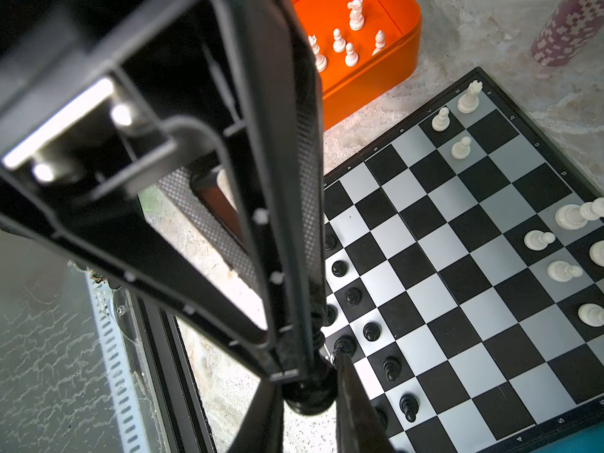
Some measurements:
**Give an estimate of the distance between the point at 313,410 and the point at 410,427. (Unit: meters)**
Roughly 0.205 m.

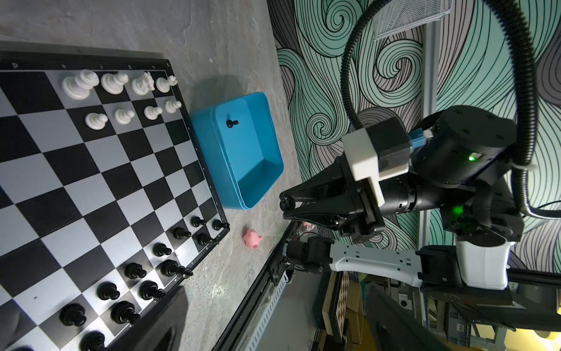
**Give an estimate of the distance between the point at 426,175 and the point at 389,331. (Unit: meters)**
Roughly 0.194 m.

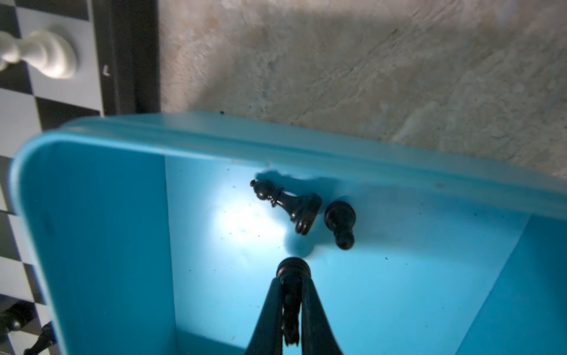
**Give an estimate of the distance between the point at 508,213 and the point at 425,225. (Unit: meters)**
Roughly 0.038 m.

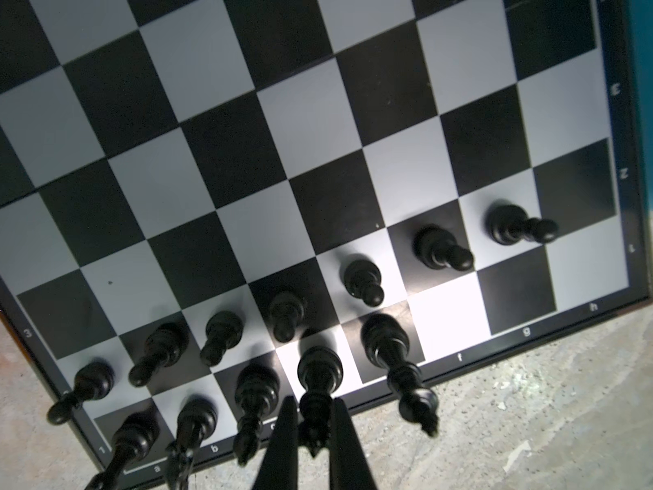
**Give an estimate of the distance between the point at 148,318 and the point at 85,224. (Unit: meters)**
Roughly 0.044 m.

